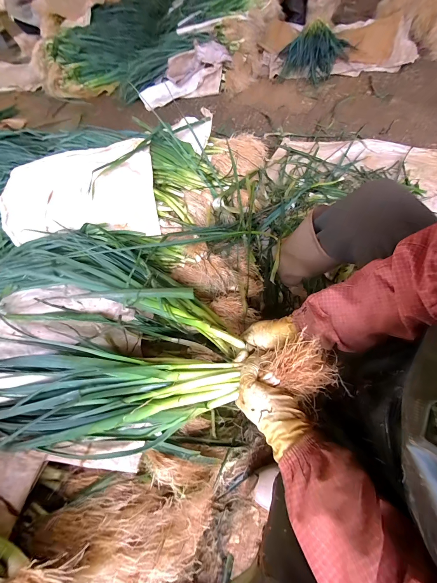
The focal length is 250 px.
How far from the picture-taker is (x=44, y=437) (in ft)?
1.527

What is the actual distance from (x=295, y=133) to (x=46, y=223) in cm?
116.1

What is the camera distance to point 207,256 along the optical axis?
0.617 meters

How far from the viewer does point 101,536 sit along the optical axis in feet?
1.324

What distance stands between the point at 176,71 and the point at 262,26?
68.4cm

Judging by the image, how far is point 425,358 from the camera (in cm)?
19.2

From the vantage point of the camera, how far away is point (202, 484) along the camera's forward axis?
53.6 centimetres

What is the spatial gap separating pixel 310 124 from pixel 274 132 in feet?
0.607

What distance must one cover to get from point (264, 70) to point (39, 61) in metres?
1.639

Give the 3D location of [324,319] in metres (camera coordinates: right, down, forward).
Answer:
(0.155, 0.040, 0.364)

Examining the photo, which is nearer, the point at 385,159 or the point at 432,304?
the point at 432,304

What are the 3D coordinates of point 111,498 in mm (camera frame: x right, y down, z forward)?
(-178, 343, 442)

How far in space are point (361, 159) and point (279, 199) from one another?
50.6cm

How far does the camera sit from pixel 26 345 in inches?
22.66

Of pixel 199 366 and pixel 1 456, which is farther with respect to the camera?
pixel 1 456

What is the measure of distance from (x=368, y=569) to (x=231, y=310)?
42.9cm

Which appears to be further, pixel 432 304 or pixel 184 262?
pixel 184 262

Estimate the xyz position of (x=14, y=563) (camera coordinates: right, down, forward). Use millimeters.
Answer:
(-260, 346, 345)

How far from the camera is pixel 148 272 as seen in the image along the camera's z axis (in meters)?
0.542

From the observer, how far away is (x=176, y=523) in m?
0.487

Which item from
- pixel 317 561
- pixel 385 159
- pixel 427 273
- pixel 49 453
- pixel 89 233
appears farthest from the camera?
pixel 385 159

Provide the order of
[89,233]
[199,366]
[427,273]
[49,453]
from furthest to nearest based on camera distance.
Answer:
[89,233] > [49,453] > [199,366] > [427,273]

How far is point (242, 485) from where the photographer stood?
596mm
